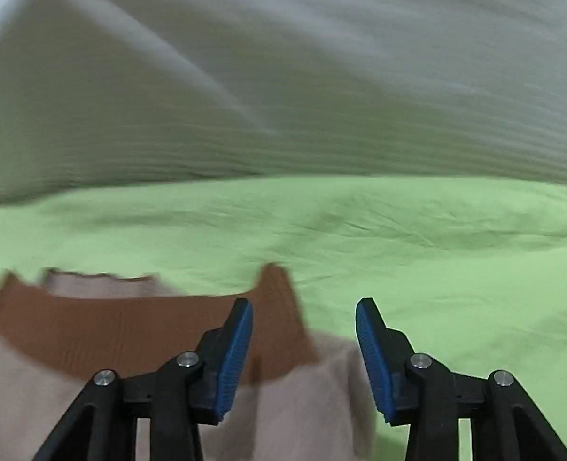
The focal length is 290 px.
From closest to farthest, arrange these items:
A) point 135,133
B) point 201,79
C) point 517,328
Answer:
point 517,328
point 201,79
point 135,133

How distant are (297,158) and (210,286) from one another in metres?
0.129

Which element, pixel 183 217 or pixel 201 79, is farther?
pixel 183 217

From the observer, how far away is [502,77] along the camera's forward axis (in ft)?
0.534

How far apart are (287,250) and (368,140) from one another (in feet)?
0.364

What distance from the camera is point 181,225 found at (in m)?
0.260

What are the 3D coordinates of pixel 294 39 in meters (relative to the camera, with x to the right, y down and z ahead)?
(0.006, -0.139, 0.178)

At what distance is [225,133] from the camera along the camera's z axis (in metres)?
0.237

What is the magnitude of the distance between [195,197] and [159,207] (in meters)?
0.040

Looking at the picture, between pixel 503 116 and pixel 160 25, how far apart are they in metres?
0.296

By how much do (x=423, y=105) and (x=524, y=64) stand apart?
11.0cm

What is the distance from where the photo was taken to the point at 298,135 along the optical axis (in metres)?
0.229

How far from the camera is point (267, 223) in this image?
9.54 inches

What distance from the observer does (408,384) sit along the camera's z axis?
2.66 inches

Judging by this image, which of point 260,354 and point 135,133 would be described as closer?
point 260,354

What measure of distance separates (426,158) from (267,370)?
20.7 cm

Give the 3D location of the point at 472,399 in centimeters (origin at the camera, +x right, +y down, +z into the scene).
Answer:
(5.2, 4.8, 5.8)

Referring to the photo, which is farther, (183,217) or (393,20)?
(183,217)

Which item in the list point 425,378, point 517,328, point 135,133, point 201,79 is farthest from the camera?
point 135,133

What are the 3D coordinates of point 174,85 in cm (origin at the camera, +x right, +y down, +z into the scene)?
(-9.3, -12.1, 20.9)

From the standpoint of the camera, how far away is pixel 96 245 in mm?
271

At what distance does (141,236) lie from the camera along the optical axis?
0.868 ft

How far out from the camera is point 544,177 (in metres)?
0.205
